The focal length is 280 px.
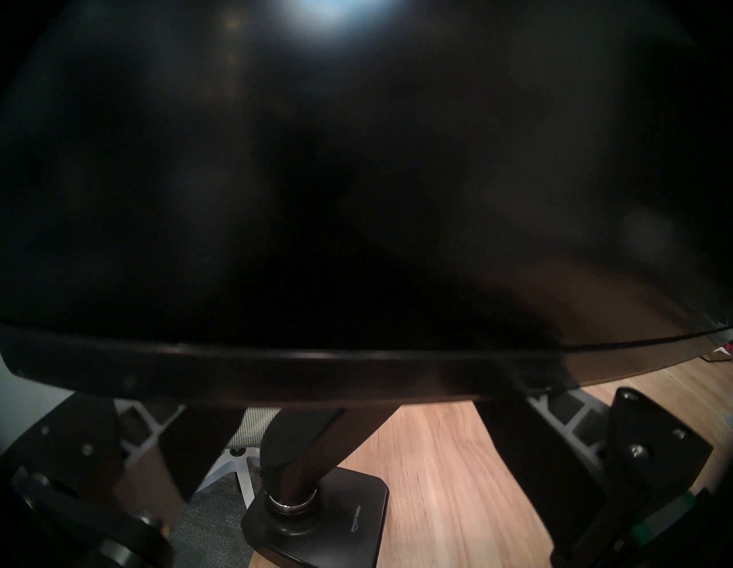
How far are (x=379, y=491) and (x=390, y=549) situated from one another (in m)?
0.048

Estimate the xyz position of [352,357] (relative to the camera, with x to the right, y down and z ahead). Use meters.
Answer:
(-0.002, 0.013, 0.048)

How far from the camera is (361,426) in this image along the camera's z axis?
0.609ft

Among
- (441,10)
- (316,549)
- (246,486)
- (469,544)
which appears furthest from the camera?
(246,486)

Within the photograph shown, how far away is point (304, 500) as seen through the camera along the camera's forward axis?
7.14 inches

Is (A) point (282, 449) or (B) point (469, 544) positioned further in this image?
(B) point (469, 544)

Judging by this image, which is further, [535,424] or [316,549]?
[316,549]

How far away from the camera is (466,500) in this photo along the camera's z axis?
239mm

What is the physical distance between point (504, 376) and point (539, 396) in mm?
19

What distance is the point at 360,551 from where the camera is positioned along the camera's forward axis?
17.0 centimetres

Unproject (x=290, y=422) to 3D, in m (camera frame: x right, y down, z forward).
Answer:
(-0.050, 0.095, 0.182)

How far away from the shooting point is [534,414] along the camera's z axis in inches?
2.47

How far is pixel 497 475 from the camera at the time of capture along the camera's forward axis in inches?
10.51

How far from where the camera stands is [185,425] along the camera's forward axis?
0.060 meters

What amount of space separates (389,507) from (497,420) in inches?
8.86

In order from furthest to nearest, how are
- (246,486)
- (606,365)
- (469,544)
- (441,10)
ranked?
(246,486) → (469,544) → (606,365) → (441,10)

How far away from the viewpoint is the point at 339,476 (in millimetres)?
232

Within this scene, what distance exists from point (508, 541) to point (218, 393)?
29.3cm

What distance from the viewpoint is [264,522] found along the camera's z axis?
18.0 cm

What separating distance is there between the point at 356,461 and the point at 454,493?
103 mm

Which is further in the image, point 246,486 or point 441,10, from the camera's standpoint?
point 246,486

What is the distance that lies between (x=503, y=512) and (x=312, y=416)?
216mm

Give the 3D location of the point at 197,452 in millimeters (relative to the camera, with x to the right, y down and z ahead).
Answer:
(-44, 45, 65)
